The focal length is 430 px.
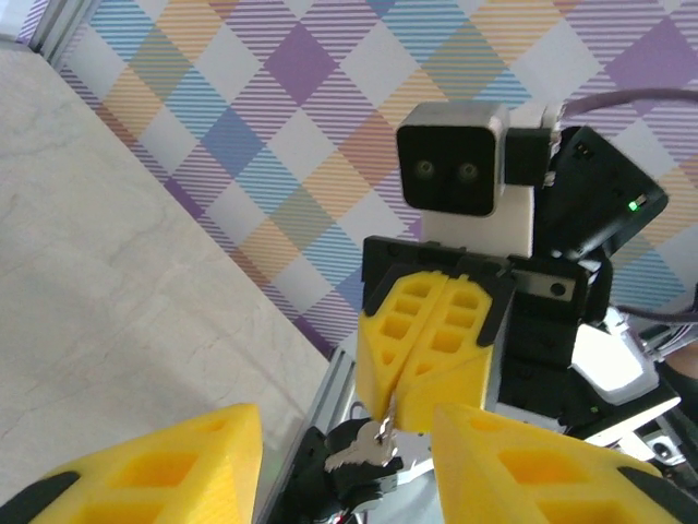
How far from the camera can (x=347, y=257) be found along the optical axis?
0.76m

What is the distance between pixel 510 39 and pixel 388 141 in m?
0.22

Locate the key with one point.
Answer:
(381,435)

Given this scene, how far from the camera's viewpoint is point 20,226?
47.7 centimetres

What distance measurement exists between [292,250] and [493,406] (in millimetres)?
627

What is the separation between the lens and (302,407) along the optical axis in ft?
2.09

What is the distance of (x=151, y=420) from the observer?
0.45 m

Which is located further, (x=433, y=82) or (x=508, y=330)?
(x=433, y=82)

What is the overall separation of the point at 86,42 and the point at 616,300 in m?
0.99

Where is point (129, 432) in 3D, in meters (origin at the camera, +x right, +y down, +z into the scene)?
(-0.214, 0.170, 0.426)

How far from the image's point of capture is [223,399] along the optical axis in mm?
540

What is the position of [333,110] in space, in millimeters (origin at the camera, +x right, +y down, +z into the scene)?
(-15, -243, 681)

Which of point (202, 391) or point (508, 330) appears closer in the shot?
point (508, 330)

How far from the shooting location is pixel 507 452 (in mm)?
69

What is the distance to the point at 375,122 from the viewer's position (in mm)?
674

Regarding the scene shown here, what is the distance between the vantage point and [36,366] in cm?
40.0

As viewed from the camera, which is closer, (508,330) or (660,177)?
(508,330)

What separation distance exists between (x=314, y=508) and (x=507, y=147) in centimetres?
46.3
